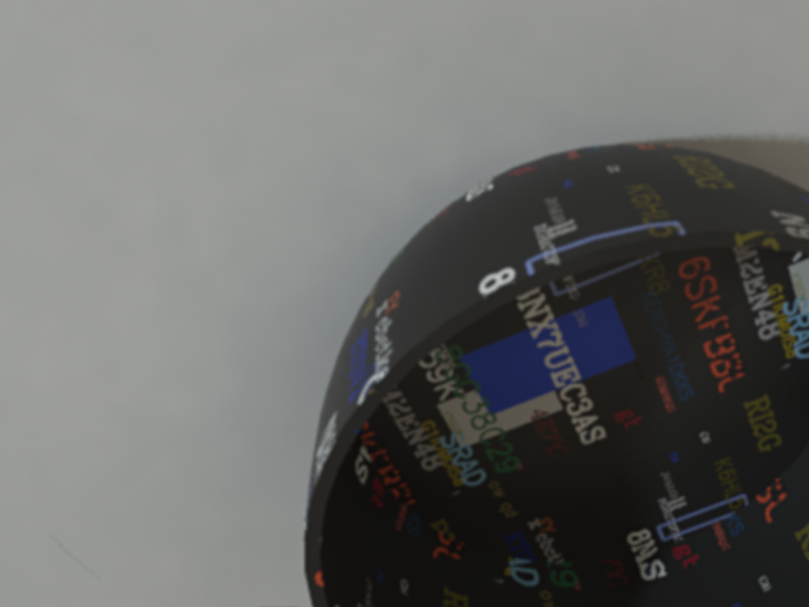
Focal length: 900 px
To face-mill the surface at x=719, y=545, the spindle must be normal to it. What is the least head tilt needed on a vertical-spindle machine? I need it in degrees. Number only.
74
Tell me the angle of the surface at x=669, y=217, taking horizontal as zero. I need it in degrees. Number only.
90
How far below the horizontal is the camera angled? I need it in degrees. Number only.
57
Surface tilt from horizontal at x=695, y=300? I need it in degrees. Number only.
0
